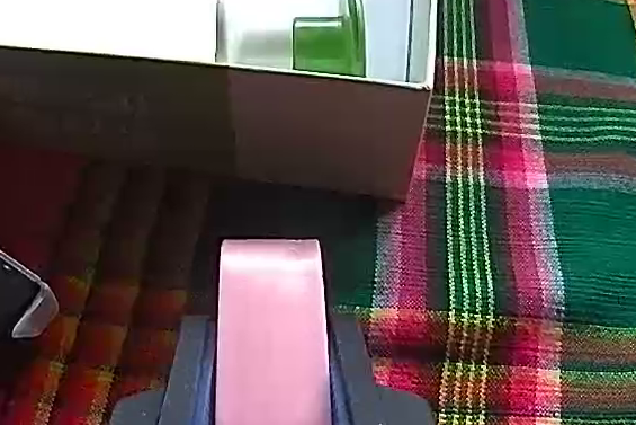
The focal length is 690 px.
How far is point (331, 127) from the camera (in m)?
0.13
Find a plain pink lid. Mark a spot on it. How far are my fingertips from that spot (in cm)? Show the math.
Where the fingertips would meet: at (266, 355), depth: about 12.9 cm
Plain pink lid: at (271, 379), depth: about 10.2 cm
Ahead = object depth - fingertip depth = 10.2 - 12.9 = -2.7 cm
Right of the fingertips: about 0.1 cm
Down from the fingertips: about -0.4 cm
Straight-line distance = sqrt(ahead^2 + right^2 + down^2) = sqrt((-2.7)^2 + 0.1^2 + (-0.4)^2) = 2.7 cm
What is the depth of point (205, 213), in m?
0.15
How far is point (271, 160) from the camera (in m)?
0.14
